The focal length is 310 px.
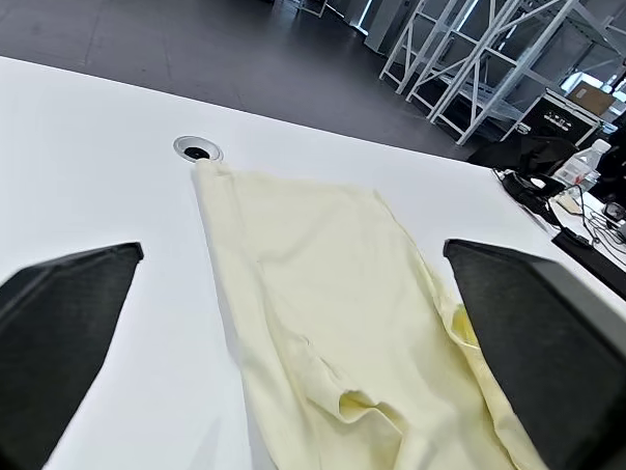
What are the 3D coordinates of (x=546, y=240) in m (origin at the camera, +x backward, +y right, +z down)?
(-0.690, 0.518, 0.012)

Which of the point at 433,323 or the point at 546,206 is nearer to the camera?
the point at 433,323

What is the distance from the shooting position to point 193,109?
0.449 m

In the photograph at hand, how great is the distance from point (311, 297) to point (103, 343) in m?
0.238

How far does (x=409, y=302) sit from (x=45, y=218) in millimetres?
359

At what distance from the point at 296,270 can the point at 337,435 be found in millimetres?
155

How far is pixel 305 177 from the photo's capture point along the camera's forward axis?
455 mm

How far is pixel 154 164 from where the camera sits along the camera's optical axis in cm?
34.8

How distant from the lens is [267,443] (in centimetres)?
20.1

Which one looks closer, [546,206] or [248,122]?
[248,122]

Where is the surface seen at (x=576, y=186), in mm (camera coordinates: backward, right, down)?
(-892, 754, -138)

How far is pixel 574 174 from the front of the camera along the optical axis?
2.663 ft

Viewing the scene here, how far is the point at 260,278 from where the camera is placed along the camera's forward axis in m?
0.297

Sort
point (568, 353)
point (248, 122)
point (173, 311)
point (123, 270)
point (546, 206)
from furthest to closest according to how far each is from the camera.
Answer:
point (546, 206)
point (248, 122)
point (173, 311)
point (123, 270)
point (568, 353)

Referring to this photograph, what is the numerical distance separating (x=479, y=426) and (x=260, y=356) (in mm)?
204

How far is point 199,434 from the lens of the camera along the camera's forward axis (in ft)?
0.636

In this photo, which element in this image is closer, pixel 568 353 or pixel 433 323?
pixel 568 353

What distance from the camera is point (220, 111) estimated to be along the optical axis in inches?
18.68

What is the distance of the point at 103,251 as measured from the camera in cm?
8.3

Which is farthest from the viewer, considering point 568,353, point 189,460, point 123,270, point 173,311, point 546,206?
point 546,206

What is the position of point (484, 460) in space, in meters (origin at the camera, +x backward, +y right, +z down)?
(-0.250, 0.141, 0.185)

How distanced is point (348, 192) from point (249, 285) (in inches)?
9.37

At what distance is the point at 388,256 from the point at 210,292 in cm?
23.1
